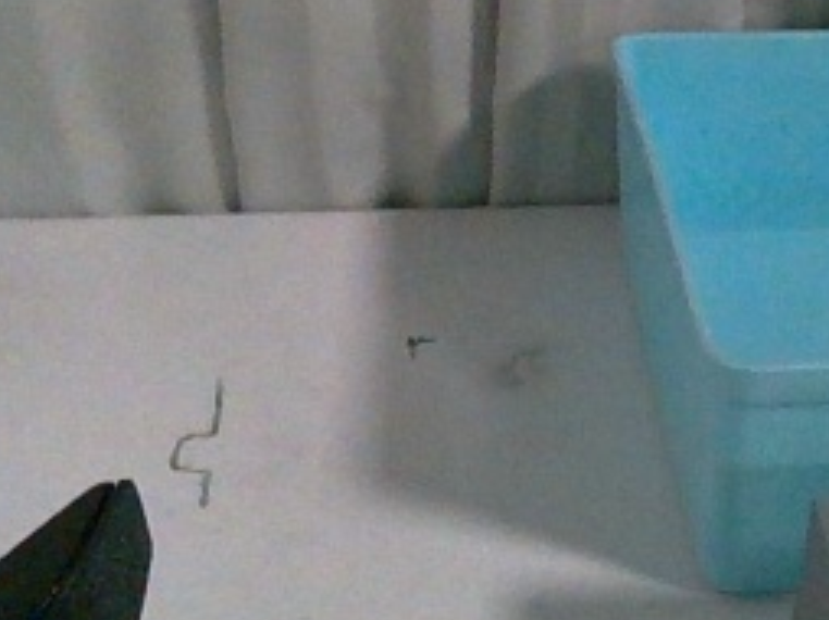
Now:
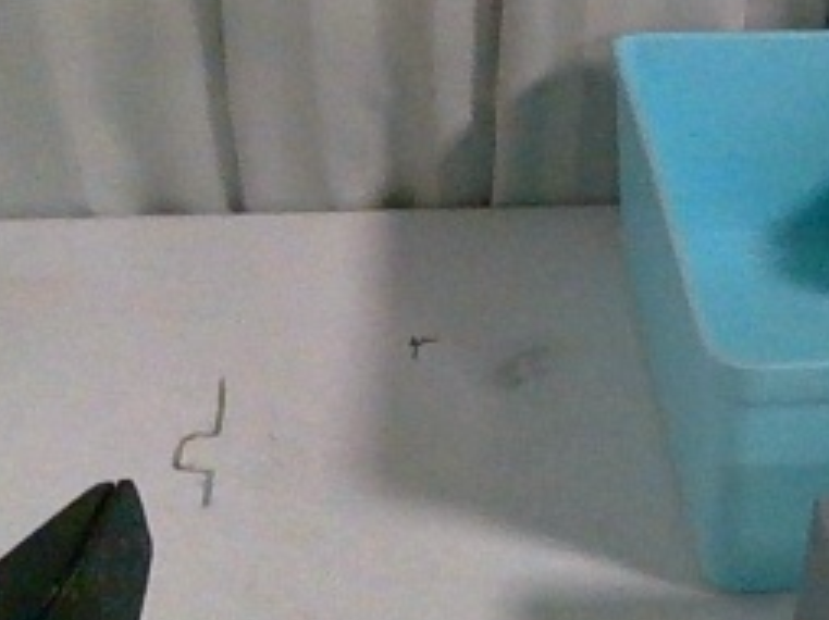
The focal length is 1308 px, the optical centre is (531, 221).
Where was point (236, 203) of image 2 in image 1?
[234, 203]
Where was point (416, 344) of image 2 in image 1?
[413, 343]
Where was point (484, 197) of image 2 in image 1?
[482, 197]
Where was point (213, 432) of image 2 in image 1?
[211, 432]
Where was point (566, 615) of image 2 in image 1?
[563, 615]
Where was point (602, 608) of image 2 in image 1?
[600, 609]
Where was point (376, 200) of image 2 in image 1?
[374, 200]
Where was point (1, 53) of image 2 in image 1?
out of view
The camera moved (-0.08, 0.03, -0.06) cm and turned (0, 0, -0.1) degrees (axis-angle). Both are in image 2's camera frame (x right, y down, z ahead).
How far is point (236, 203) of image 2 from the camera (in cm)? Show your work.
Match in image 1: (234, 203)
Lens distortion: small
With the camera's turn undone = (234, 203) rotated by (0, 0, 0.1) degrees = (234, 202)
Disparity in x = 234 − 236 = -2 px, too small to triangulate
Estimated depth ≈ 63.7 cm
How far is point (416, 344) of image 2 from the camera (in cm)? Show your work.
Match in image 1: (413, 343)
Lens distortion: small
With the camera's turn undone = (413, 343) rotated by (0, 0, 0.1) degrees = (413, 343)
Disparity in x = 413 − 416 = -3 px, too small to triangulate
Estimated depth ≈ 54.8 cm
